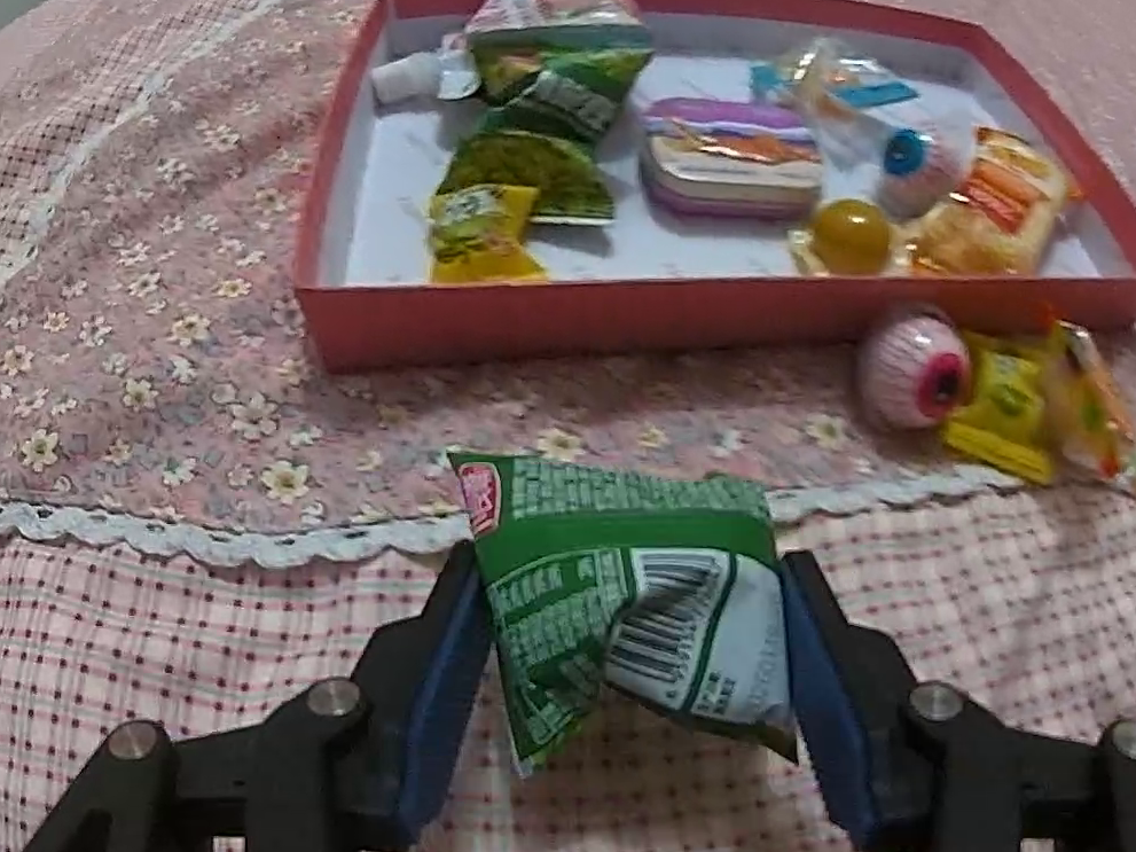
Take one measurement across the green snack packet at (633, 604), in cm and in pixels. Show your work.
Actual size ≈ 4.4 cm
Edge pixels: (492, 616), (781, 592)
Apparent size = sqrt((781 - 492)^2 + (616 - 592)^2) = 290 px
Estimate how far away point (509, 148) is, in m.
0.20
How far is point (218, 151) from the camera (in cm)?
21.2
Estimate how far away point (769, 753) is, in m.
0.13
